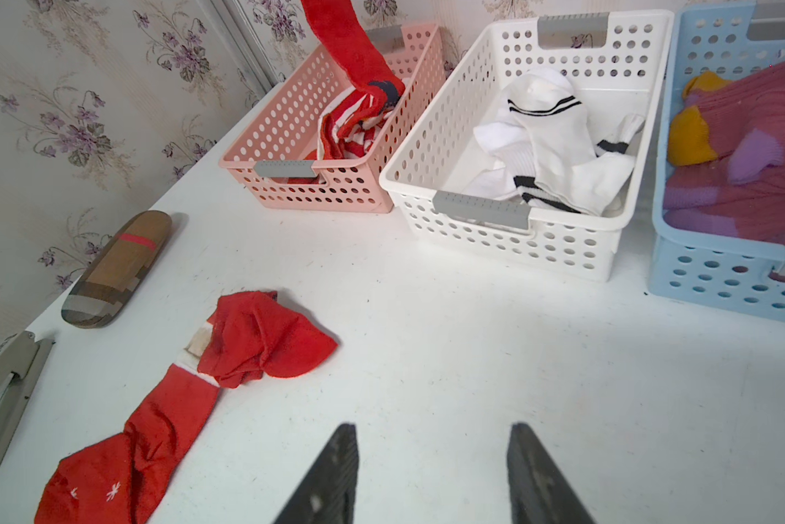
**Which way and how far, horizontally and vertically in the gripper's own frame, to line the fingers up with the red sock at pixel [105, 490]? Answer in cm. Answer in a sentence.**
To line the gripper up with the red sock at pixel [105, 490] in its own frame, it should move 26.2 cm left and 22.0 cm down.

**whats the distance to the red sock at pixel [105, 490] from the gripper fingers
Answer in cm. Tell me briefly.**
About 36.1 cm from the red sock at pixel [105, 490].

